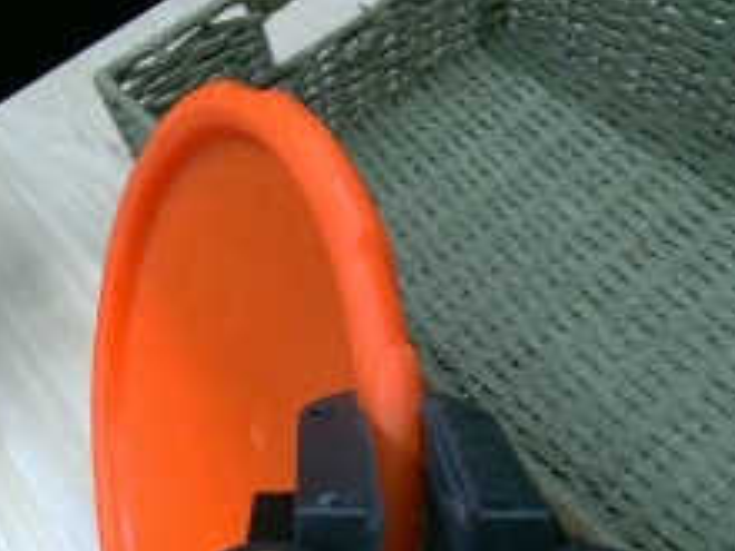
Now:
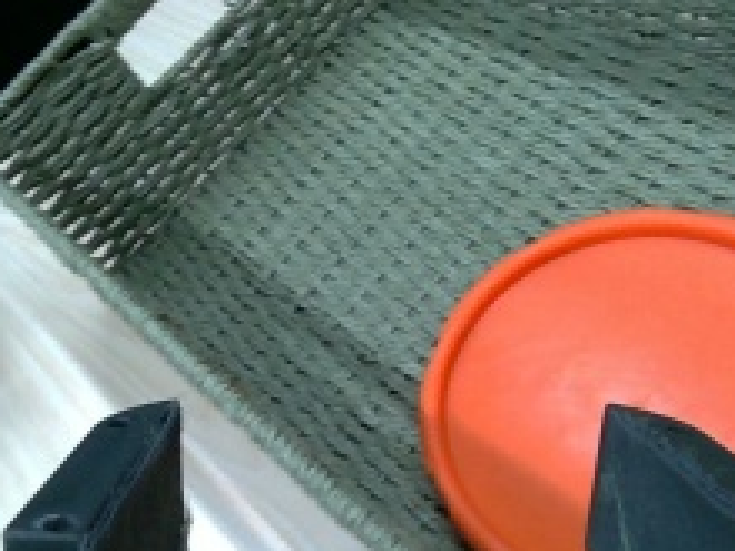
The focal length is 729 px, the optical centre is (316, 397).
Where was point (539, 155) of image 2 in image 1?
[620, 217]
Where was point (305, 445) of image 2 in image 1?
hidden
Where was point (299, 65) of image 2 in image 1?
[399, 78]
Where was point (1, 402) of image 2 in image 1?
[43, 328]
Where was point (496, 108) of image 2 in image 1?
[583, 166]
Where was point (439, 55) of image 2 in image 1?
[533, 104]
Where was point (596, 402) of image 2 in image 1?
hidden
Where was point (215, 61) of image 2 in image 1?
[337, 57]
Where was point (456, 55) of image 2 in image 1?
[549, 108]
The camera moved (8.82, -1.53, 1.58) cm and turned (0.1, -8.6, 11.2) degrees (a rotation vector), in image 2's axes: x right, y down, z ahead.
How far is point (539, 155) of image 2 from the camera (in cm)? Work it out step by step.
Same point in image 1: (620, 217)
Lens distortion: small
Without the rotation = (620, 217) rotated by (-0.1, 8.6, -11.2) degrees = (712, 134)
Shift in x = 712 − 539 = 173 px
Pixels from centre = 712 − 316 = 396 px
Depth = (focal length × move right − pixels from centre × move ahead) / shift = (729 × 8.82 − 396 × 1.58) / 173 = (6429.78 − 625.68) / 173 = 5804.1 / 173 = 33.5 cm
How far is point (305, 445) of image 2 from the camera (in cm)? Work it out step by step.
Same point in image 1: hidden, so can't triangulate
Depth by eye ≈ 31.6 cm
